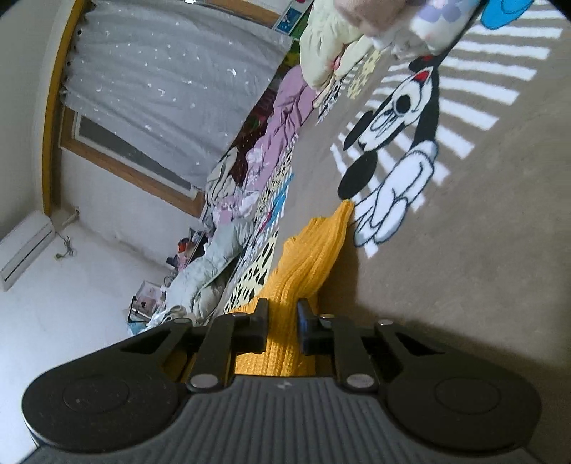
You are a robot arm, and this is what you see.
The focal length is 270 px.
### ok so the knit located at (314, 257) and the beige blanket located at (464, 268), which one is further away from the camera in this shot
knit

### I need the depth offset of the point at (104, 241) relative to the point at (218, 182), please. (Unit: cm) Round it.
67

### Camera distance of the point at (81, 144) in cm? Round it.
173

### Need the camera-distance difference: the point at (309, 123) minus the point at (399, 67). (Unit: cm) Round it.
59

### Guess how far the point at (284, 158) is from the lens. (Unit: cm) Round it.
104

### Is the gap between the camera and the point at (444, 339) smaller than 6 centimetres? (yes/no)
No

